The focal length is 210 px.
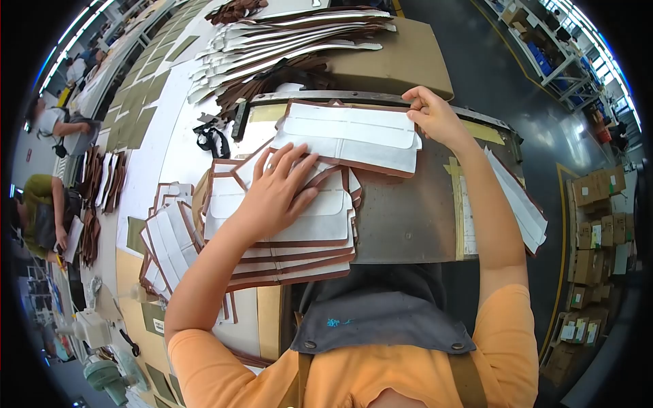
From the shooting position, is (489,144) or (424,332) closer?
(424,332)

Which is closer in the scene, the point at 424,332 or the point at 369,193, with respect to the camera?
the point at 424,332

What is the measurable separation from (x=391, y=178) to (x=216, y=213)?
289 millimetres

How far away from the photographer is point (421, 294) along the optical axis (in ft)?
1.446

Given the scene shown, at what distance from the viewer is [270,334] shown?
0.414 m

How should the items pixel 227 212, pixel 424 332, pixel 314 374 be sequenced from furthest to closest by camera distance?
pixel 227 212 > pixel 424 332 > pixel 314 374

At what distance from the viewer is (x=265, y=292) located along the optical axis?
0.428 meters

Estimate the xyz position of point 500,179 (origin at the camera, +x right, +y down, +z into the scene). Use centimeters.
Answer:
(34.5, -6.5, 32.0)

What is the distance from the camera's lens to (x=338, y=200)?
1.010ft

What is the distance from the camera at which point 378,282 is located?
1.544ft

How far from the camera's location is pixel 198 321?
0.700 feet

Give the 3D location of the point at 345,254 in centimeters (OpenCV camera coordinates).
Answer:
(2.2, 6.3, 30.6)

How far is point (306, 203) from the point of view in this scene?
0.285 meters

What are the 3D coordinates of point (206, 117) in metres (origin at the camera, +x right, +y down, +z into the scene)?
(-0.375, -0.285, 0.504)

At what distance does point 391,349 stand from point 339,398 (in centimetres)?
8.6

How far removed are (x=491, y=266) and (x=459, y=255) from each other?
0.070 m

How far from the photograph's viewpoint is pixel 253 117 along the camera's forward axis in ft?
1.146

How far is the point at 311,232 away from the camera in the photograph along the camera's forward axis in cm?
30.4

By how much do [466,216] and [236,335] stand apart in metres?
0.564

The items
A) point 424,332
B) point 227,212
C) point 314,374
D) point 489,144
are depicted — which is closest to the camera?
point 314,374

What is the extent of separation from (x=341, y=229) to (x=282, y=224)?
8.7 centimetres

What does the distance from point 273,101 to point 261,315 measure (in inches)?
18.06
